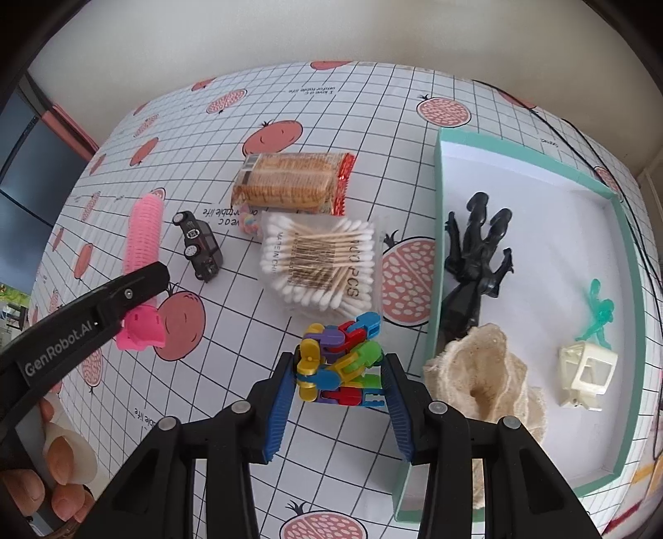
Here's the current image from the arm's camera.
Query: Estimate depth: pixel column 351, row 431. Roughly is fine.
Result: 7 in
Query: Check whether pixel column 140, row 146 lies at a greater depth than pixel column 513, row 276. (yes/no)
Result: yes
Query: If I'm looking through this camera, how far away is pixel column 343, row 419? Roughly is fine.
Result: 7 in
